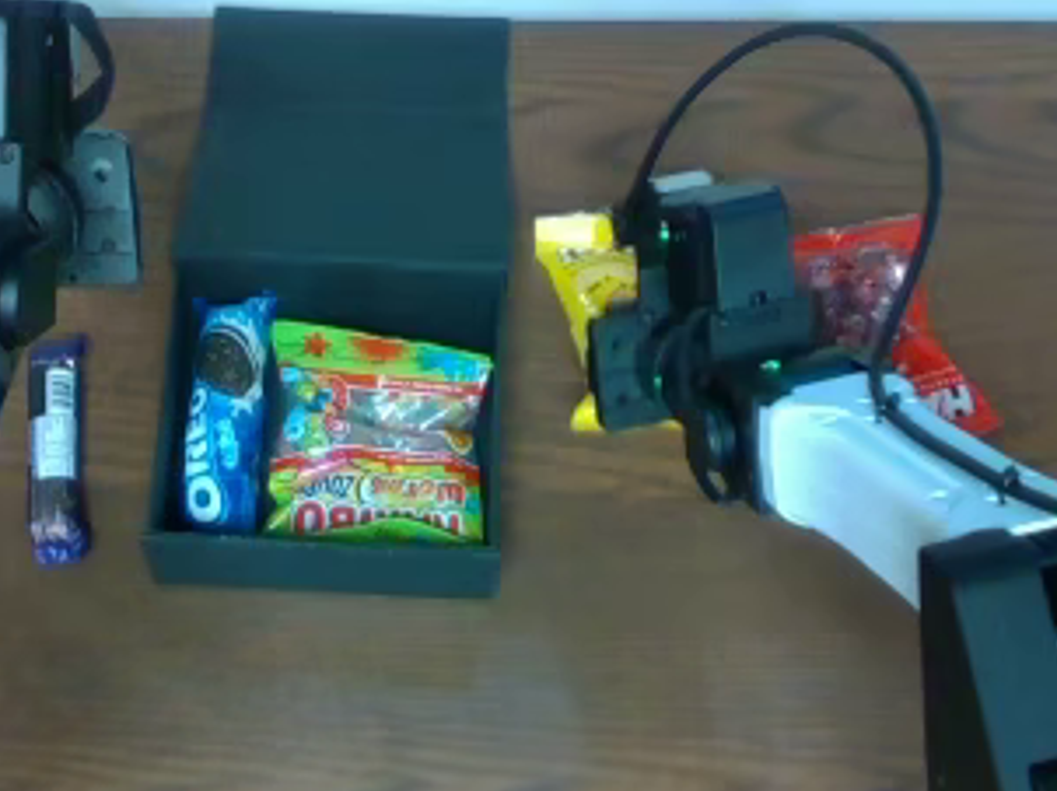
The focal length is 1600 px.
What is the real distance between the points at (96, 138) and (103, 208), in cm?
3.1
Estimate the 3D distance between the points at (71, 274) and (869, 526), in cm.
37.2
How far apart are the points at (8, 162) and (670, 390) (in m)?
0.378
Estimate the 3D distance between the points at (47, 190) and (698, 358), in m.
0.331
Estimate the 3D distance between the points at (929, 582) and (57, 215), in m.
0.376
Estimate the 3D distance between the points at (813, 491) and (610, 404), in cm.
23.0
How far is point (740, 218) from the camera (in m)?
0.739
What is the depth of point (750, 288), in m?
0.750
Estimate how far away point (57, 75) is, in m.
0.616
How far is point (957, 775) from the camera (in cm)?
54.2
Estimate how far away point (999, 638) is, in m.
0.510
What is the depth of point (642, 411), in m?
0.890
